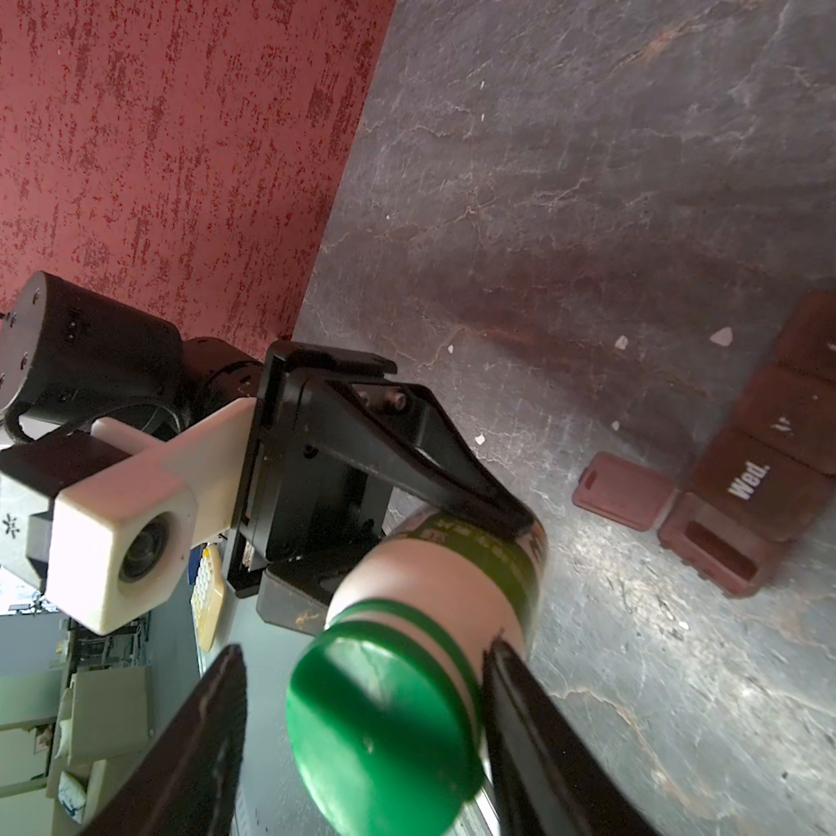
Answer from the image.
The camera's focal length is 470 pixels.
Question: Would you say the brown pill box near column 818, row 422 is less than 0.1 meters from the gripper's fingertips?
Answer: no

Question: Lining up with the green cap — what's the left/right and up/down move for the gripper (meters)?
Answer: right by 0.005 meters, down by 0.003 meters

Question: distance camera the green cap
In meters, please.
Answer: 0.091 meters

